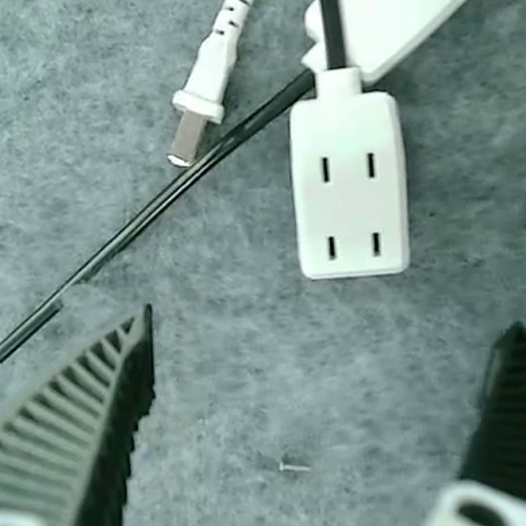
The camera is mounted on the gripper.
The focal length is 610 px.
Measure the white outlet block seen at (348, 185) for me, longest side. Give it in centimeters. 5.5 cm
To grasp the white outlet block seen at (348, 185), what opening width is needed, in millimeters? 29 mm
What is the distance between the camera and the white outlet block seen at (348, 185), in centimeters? 16.2 cm
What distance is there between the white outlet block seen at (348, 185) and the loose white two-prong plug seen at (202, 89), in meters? 0.050 m
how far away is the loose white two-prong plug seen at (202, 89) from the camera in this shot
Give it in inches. 6.9 in
